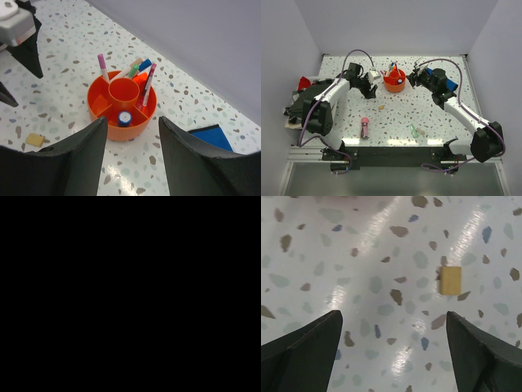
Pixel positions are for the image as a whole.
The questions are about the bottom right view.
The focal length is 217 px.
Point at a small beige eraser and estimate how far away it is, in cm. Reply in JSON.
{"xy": [450, 280], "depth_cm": 24.3}
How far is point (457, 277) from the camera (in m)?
0.244
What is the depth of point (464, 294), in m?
0.258
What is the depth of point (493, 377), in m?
0.071
